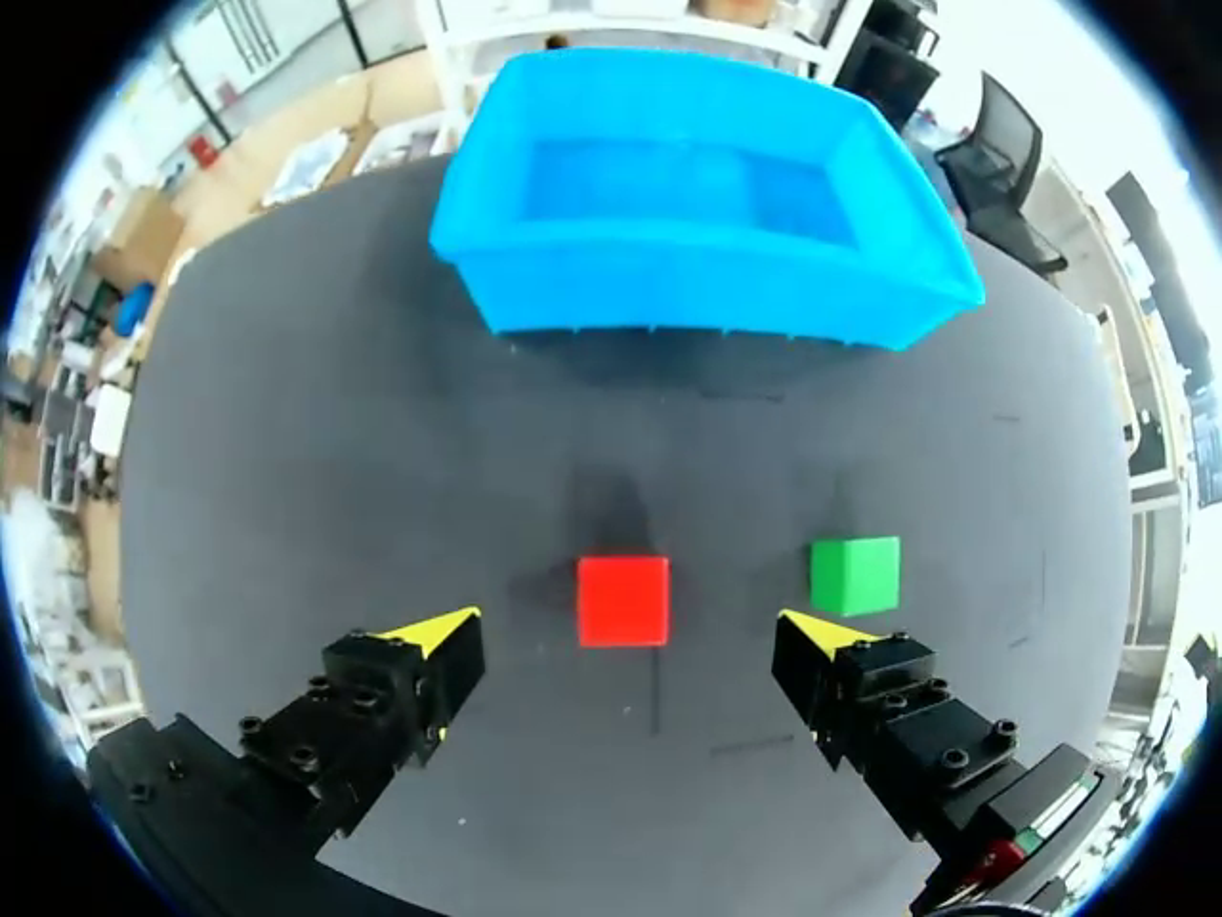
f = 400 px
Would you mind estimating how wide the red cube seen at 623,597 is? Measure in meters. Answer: 0.031 m
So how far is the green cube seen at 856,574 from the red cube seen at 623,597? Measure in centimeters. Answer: 9.1 cm
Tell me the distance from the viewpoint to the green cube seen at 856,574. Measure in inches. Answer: 5.4 in
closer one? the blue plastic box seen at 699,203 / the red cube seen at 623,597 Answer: The red cube
